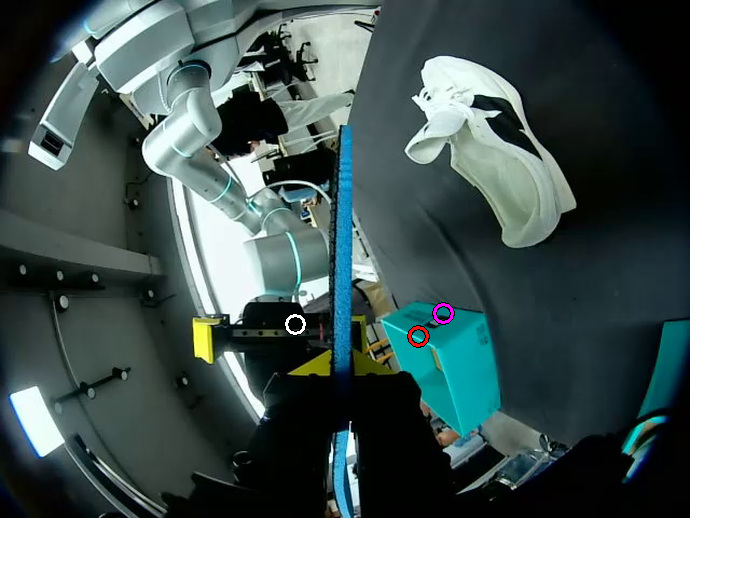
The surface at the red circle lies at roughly 48.9 centimetres from the camera.
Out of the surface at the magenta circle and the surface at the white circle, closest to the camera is the surface at the white circle.
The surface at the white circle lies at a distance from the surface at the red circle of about 36.9 centimetres.
